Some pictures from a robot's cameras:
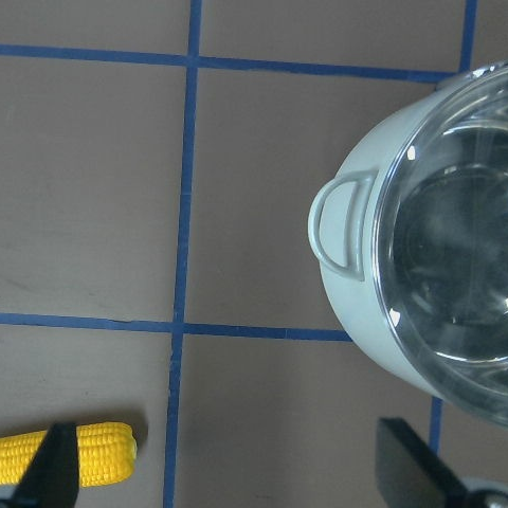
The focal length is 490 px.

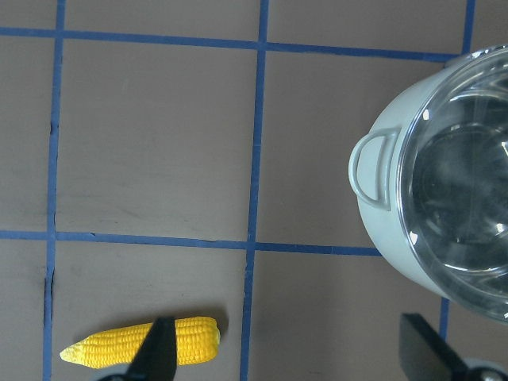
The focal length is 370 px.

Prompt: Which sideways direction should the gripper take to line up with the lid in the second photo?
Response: right

